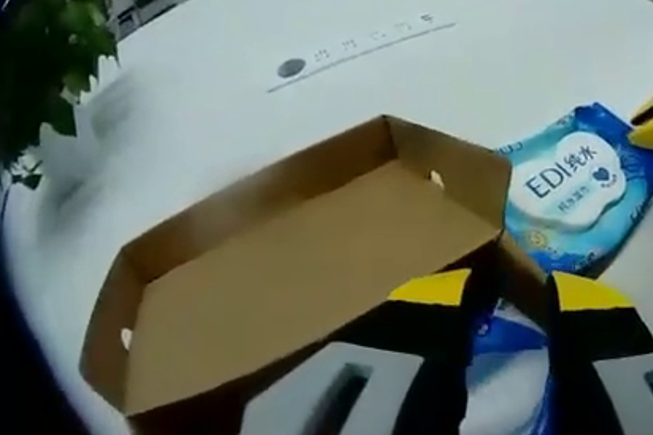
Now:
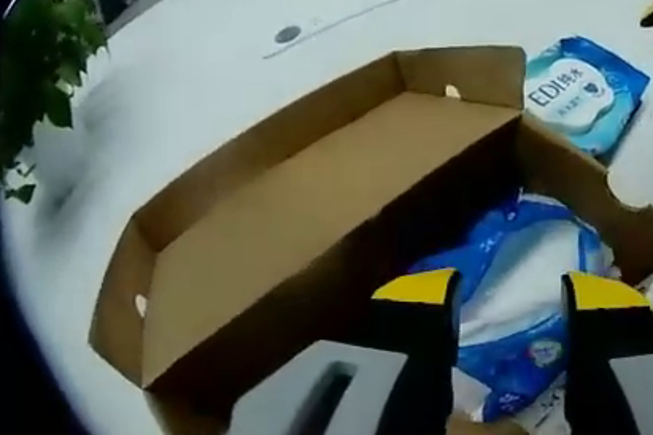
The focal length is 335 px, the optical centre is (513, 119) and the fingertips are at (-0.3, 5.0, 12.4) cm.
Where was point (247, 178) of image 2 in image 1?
[234, 231]
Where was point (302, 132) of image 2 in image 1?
[287, 194]
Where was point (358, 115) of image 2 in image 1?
[347, 180]
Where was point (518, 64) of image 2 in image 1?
[500, 173]
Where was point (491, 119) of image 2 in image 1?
[465, 236]
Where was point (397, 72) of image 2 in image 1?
[389, 136]
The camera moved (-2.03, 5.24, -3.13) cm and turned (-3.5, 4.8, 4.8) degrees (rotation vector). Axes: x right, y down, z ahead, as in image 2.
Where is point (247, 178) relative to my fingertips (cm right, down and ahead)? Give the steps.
Same point in image 1: (234, 231)
Lens distortion: too large to triangulate
Depth by eye ≈ 20.3 cm
Right of the camera ≈ -21.3 cm
Down from the camera ≈ 4.8 cm
Offset = (right, down, depth) - fingertips = (-21.3, 4.8, 20.3) - (-0.3, 5.0, 12.4) = (-21.0, -0.2, 7.9) cm
Between the fingers? no
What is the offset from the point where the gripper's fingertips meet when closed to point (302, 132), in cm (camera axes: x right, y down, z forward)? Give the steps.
Same point in image 1: (287, 194)
Lens distortion: too large to triangulate
Depth by eye ≈ 23.7 cm
Right of the camera ≈ -17.4 cm
Down from the camera ≈ 1.1 cm
Offset = (right, down, depth) - fingertips = (-17.4, 1.1, 23.7) - (-0.3, 5.0, 12.4) = (-17.1, -3.9, 11.3) cm
Between the fingers? no
